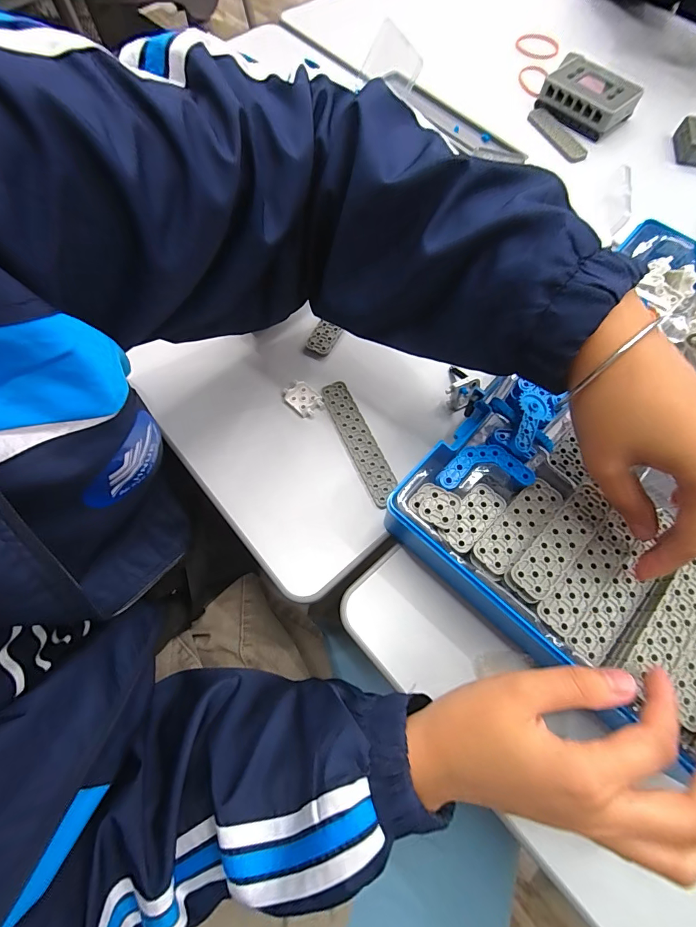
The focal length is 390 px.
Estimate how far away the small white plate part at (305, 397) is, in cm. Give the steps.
Edge pixels: (285, 388), (314, 414)
True span ~ 3.6 cm
Span in pixels = sqrt((314 - 285)**2 + (414 - 388)**2) = 39 px
Distance = focal length * true span / span in pixels = 390 * 3.6 / 39 = 36.0 cm
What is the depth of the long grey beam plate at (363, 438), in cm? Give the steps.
Edge pixels: (328, 384), (388, 498)
True span ~ 11.4 cm
Span in pixels = sqrt((388 - 328)**2 + (498 - 384)**2) = 129 px
Distance = focal length * true span / span in pixels = 390 * 11.4 / 129 = 34.5 cm
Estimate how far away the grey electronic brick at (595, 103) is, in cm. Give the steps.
Edge pixels: (547, 75), (627, 119)
True span ~ 11.7 cm
Span in pixels = sqrt((627 - 547)**2 + (119 - 75)**2) = 91 px
Distance = focal length * true span / span in pixels = 390 * 11.7 / 91 = 50.1 cm
